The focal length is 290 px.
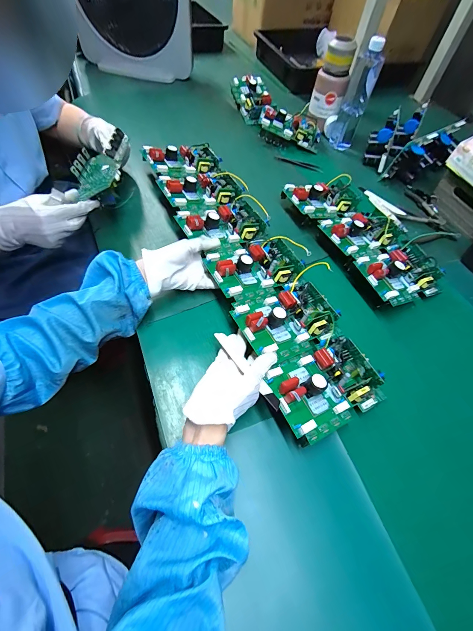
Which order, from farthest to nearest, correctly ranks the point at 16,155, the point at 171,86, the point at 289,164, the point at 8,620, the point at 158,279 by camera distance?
the point at 171,86 → the point at 289,164 → the point at 16,155 → the point at 158,279 → the point at 8,620

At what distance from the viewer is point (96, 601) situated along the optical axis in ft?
1.15

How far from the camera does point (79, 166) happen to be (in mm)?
583

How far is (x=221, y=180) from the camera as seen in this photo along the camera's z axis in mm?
642

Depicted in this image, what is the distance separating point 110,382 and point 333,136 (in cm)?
111.9

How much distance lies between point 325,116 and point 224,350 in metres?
0.81

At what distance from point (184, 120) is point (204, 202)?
0.54 meters

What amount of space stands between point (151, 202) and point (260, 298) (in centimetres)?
36.7

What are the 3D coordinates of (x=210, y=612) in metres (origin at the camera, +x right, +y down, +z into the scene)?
(-0.022, 0.253, 0.244)

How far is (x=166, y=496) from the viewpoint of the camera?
0.28 meters

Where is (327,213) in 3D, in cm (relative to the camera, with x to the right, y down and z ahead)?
(19.5, -22.0, 62.7)

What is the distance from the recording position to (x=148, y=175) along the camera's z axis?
2.253 feet

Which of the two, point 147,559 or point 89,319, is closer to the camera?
point 147,559

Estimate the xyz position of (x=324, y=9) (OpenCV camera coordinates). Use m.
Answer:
(0.359, -1.248, 1.193)

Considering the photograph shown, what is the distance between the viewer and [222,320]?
19.41 inches

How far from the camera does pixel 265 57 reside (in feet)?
3.72

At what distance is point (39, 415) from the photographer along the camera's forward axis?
103.3 cm

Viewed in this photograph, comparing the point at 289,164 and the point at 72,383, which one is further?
the point at 72,383

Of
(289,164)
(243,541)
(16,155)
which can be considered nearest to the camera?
(243,541)

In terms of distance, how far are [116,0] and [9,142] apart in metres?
0.76

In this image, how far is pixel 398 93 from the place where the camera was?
1080mm

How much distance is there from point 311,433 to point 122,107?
42.67 inches

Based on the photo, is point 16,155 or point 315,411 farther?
point 16,155
